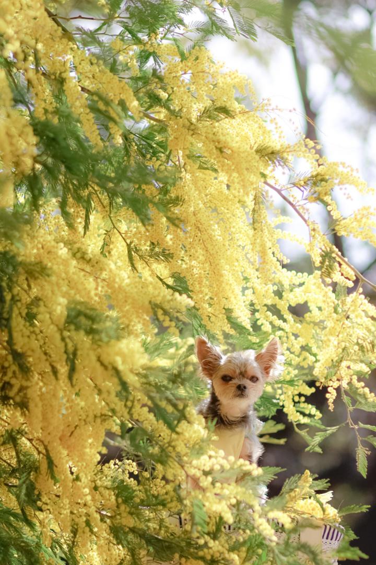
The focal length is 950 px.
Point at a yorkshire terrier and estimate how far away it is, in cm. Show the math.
Pixel: (237, 394)
Opposite edges: (236, 458), (238, 351)
Size in pixels = sqrt((238 - 236)**2 + (458 - 351)**2) = 107 px
True size ~ 17.0 cm
Depth = focal length * true size / size in pixels = 950 * 17.0 / 107 = 150.9 cm
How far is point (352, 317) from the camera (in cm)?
131.1
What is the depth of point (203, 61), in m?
1.261
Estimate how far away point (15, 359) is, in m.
1.070
